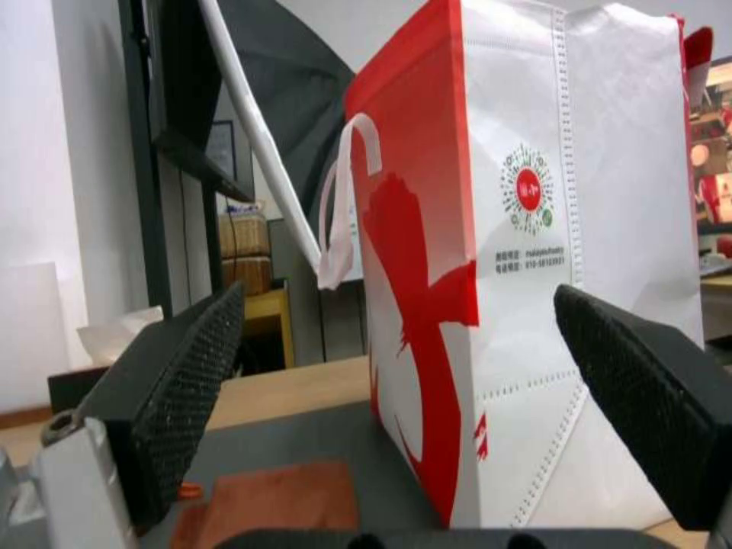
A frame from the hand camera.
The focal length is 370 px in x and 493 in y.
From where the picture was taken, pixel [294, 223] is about 36 in away.
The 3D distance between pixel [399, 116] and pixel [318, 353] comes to 105 in.
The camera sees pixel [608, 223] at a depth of 10 in.
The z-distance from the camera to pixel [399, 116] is 11 in.
